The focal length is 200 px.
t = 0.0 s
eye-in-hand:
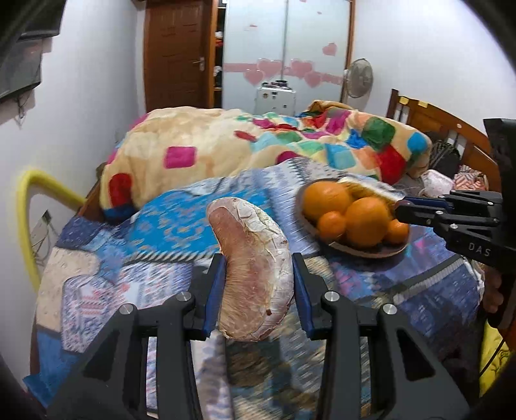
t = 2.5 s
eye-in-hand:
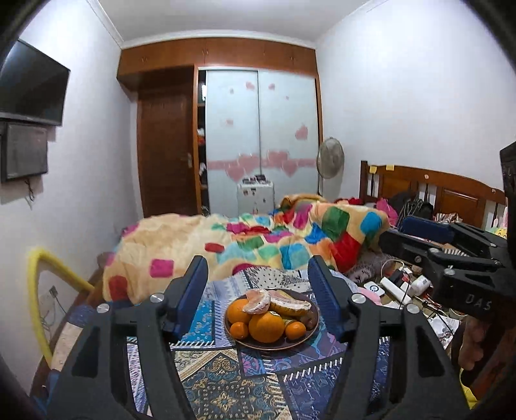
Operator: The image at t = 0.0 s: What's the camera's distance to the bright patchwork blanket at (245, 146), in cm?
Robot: 57.1
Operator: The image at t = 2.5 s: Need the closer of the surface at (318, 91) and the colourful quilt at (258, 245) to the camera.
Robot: colourful quilt at (258, 245)
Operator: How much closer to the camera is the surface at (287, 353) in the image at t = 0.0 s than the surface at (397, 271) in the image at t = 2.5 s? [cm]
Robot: 52.4
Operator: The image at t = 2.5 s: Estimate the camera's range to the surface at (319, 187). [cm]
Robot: 221.0
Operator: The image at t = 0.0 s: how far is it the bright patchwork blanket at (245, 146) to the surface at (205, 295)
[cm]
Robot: 54.1
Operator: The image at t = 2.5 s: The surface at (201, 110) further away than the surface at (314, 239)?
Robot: yes
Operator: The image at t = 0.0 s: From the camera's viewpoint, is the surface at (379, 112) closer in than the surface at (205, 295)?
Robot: no
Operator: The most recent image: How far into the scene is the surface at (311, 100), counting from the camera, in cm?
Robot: 219.0
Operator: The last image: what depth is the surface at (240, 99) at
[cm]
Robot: 202.3
